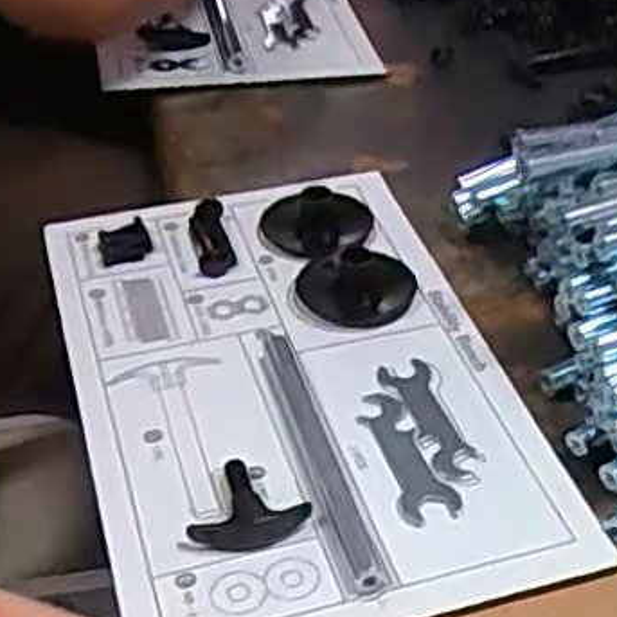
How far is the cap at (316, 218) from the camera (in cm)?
69.3
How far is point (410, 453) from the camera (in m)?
0.546
